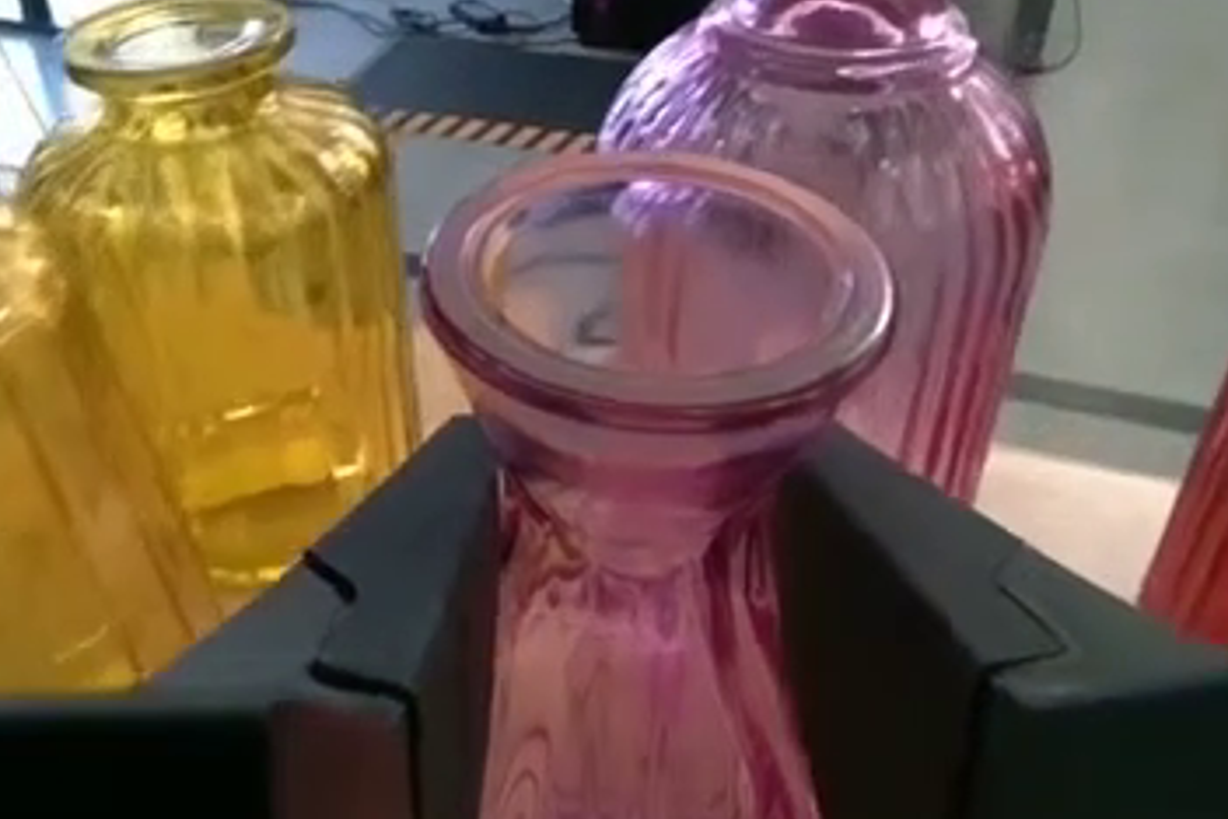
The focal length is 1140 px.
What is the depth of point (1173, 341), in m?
1.85
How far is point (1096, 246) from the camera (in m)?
2.09
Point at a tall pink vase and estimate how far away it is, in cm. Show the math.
Position in the image: (827, 85)
Endpoints: (630, 80), (1046, 189)
Size in pixels = √((1046 - 630)² + (189 - 80)²) = 430 px
Actual size ≈ 5.5 cm
Distance = focal length · actual size / size in pixels = 1140 · 5.5 / 430 = 14.6 cm
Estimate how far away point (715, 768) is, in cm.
9.8
